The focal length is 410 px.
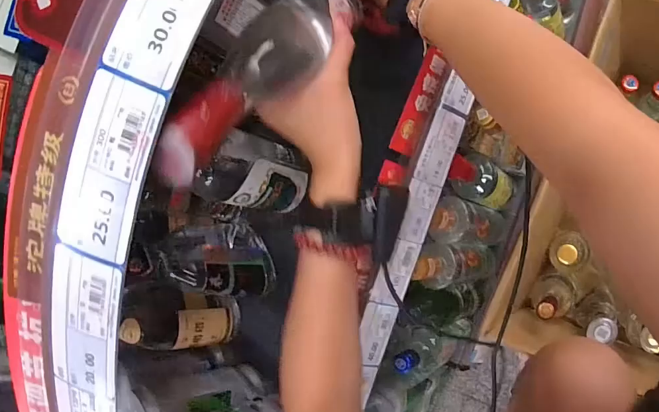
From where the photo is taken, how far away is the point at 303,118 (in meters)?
0.315

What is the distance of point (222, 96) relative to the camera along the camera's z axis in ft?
0.674

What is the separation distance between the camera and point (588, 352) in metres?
0.272

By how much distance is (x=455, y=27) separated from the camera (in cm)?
25.3

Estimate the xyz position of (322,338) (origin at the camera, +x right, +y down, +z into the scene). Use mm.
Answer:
(-11, 107, 320)

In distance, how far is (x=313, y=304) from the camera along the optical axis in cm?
32.4

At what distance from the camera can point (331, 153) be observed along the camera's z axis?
12.43 inches

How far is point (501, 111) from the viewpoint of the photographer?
0.728 feet

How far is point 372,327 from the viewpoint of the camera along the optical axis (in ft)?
1.417

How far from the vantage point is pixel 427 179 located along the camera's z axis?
1.360 feet

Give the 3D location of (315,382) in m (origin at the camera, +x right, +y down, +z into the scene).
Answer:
(-0.020, 0.143, 0.312)

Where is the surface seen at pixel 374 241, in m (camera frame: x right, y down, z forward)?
(0.039, 0.031, 0.356)
